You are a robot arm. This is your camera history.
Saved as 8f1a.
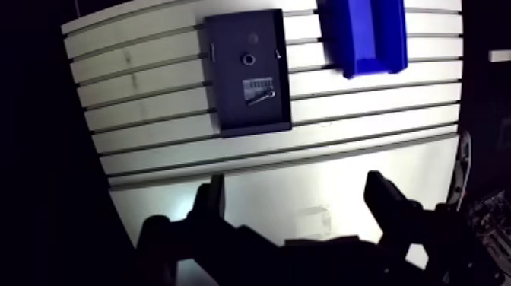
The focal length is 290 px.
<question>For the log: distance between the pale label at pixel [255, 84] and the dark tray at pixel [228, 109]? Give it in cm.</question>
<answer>6.4</answer>
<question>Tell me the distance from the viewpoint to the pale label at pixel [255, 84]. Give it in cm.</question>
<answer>49.6</answer>
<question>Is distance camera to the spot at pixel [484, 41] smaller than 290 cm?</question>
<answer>yes</answer>
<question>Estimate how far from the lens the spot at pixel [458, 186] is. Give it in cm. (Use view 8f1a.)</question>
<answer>58.8</answer>
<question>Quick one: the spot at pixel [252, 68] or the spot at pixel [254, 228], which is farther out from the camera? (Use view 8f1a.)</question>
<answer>spot at pixel [254, 228]</answer>
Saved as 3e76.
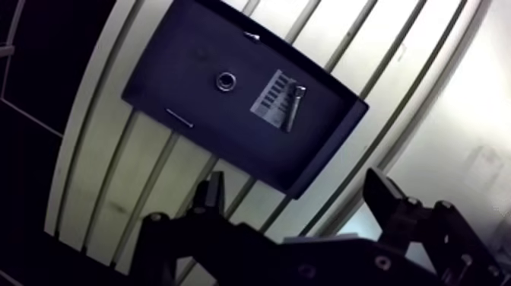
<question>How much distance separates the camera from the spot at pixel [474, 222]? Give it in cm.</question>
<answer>35.7</answer>
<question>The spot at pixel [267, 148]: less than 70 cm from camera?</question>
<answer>yes</answer>
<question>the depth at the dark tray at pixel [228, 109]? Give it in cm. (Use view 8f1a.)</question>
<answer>51.2</answer>
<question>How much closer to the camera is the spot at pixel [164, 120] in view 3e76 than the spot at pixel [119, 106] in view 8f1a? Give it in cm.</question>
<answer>23.0</answer>
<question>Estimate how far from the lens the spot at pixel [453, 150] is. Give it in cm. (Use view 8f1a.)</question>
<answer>55.6</answer>
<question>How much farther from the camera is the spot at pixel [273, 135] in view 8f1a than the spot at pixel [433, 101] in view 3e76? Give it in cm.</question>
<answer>25.4</answer>
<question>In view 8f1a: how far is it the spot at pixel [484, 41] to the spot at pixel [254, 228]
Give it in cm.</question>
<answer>178.8</answer>
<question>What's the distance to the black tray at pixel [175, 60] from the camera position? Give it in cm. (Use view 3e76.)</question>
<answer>27.3</answer>
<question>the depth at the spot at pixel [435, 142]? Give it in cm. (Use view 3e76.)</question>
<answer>30.5</answer>
